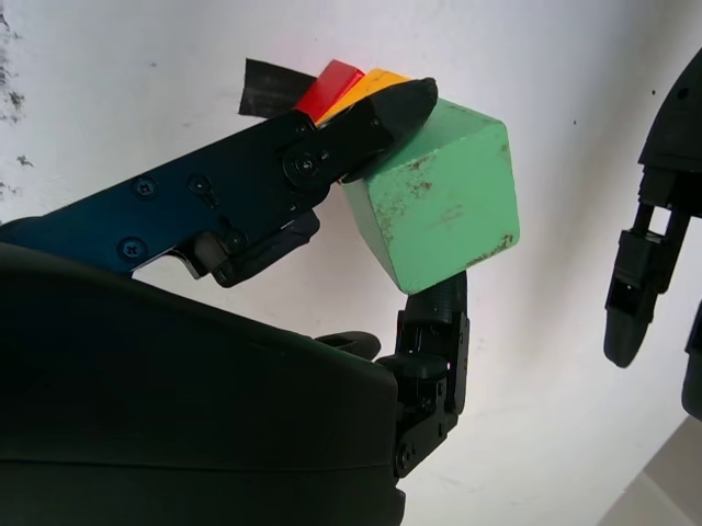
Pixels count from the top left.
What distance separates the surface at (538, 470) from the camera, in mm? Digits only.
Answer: 579
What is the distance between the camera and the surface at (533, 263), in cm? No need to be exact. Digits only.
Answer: 37
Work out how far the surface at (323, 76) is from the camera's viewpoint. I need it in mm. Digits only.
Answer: 236
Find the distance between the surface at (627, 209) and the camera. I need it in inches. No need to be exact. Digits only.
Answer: 15
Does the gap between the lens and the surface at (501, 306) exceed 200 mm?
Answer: yes
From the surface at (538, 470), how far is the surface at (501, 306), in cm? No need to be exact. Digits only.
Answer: 33
